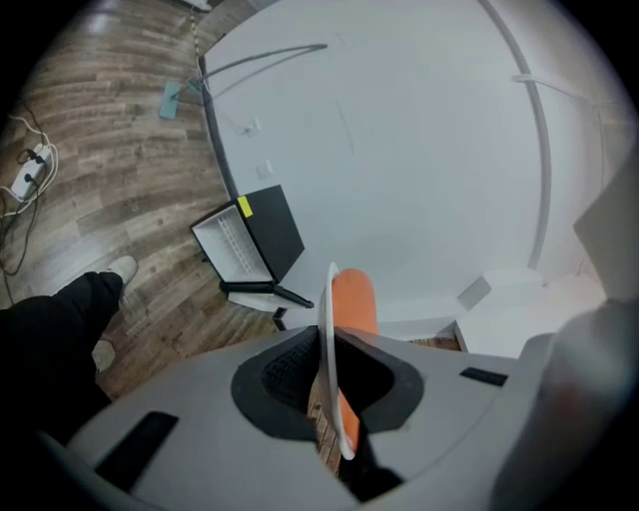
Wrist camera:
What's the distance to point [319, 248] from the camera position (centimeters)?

roughly 94.1 centimeters

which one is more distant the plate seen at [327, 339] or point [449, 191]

point [449, 191]

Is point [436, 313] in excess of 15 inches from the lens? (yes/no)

yes

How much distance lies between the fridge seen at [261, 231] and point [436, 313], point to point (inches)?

roughly 43.7 inches

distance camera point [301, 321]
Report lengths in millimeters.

roughly 1124 millimeters

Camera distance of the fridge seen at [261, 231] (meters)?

roughly 0.597 meters

